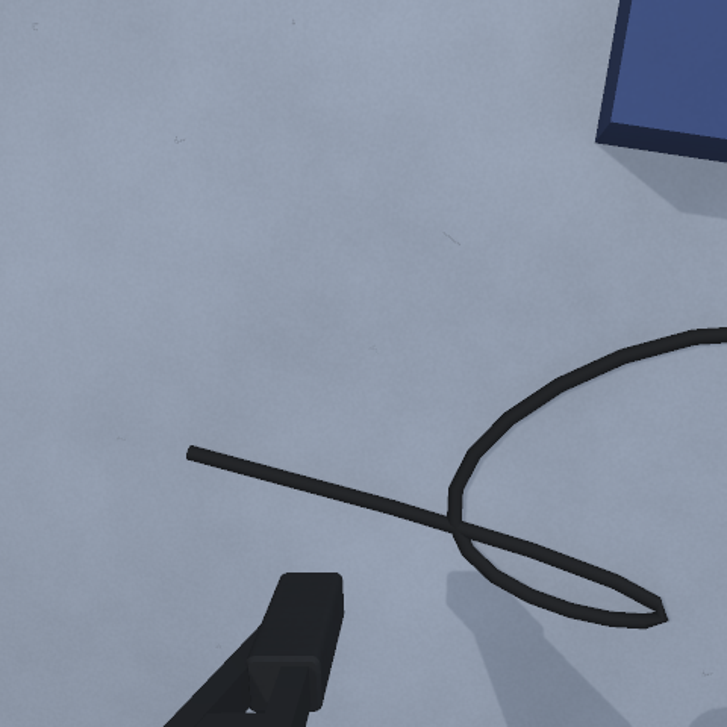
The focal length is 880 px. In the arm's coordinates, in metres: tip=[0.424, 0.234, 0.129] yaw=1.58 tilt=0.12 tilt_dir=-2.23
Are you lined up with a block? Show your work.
Block: at (726, 78)
Where the gripper would land: (578, 490)
Gap right in the picture ≈ 0.019 m
Gap up in the picture ≈ 0.074 m
Picture right, in the arm's axes = (cos(yaw), sin(yaw)) = (cos(1.58), sin(1.58)) = (-0.009, 1.000)
Picture up, in the arm's axes = (-sin(yaw), cos(yaw)) = (-1.000, -0.009)
Move = gap right · picture right + gap up · picture up = 0.019 · (-0.009, 1.000) + 0.074 · (-1.000, -0.009) = (-0.074, 0.018) m
Goal = tip + move = (0.424, 0.234) + (-0.074, 0.018) = (0.350, 0.252) m
Length of the move = √((-0.074)² + 0.018²) = 0.076 m
Lined up (within 0.02 m)? 0.076 ≥ 0.02, so no
